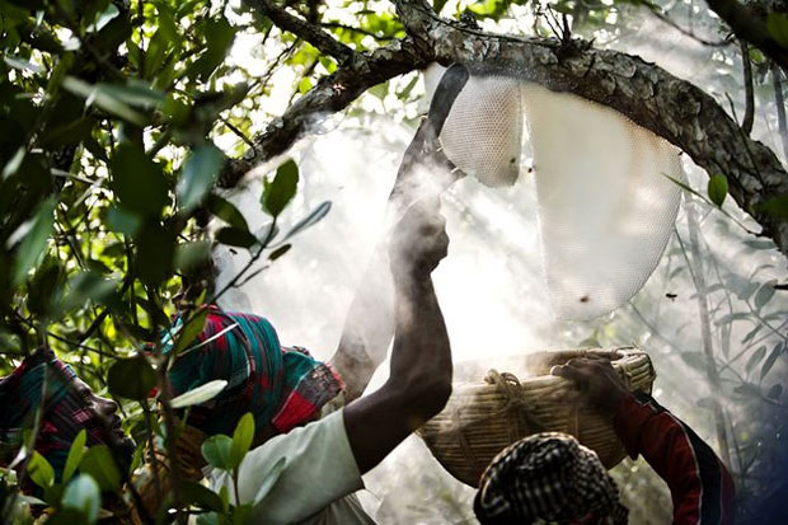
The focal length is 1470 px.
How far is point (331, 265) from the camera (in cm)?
318.9
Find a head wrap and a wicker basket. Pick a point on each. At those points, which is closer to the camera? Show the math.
Head wrap: at (251, 375), depth ≈ 259.0 cm
Wicker basket: at (524, 408), depth ≈ 232.7 cm
Compare the depths: 232.7 < 259.0
Closer: wicker basket
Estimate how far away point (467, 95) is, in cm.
240.9
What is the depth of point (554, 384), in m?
2.350
